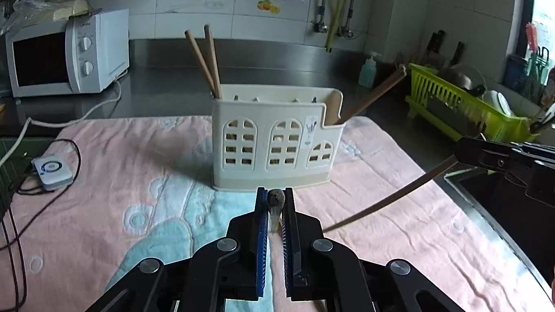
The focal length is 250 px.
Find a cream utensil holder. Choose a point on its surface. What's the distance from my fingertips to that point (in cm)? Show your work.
Where the fingertips would meet: pixel (276, 197), depth ≈ 13.1 cm
Cream utensil holder: pixel (274, 141), depth ≈ 33.9 cm
Forward = object depth - fingertip depth = 33.9 - 13.1 = 20.8 cm
Right of the fingertips ≈ -0.2 cm
Down from the fingertips ≈ -2.1 cm
Straight-line distance = √(forward² + right² + down²) = √(20.8² + (-0.2)² + (-2.1)²) = 20.9 cm
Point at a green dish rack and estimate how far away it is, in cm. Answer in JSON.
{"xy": [466, 109], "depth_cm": 56.5}
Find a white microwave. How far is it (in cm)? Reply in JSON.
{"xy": [66, 58], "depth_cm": 52.4}
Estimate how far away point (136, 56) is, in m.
0.918
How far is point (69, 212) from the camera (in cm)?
25.2
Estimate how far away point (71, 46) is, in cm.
51.6
